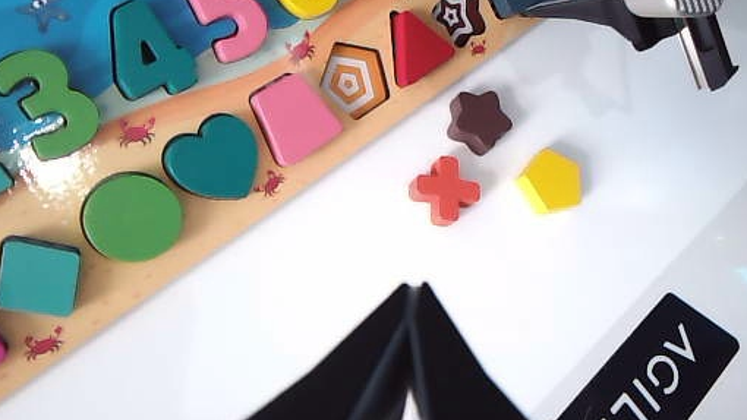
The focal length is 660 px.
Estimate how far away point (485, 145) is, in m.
0.31
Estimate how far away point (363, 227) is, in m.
0.29
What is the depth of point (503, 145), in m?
0.33
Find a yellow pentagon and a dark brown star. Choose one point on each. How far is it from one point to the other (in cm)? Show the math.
Yellow pentagon: pixel (551, 186), depth: about 31.9 cm
Dark brown star: pixel (481, 122), depth: about 30.9 cm
Difference in the image plane: about 4.5 cm
Depth difference = 31.9 - 30.9 = 1.0 cm
Straight-line distance = sqrt(difference in the image plane^2 + depth difference^2) = sqrt(4.5^2 + 1.0^2) = 4.6 cm
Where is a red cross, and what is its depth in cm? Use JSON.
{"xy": [441, 188], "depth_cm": 29.6}
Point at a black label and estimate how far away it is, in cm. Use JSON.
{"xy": [633, 407], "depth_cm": 36.4}
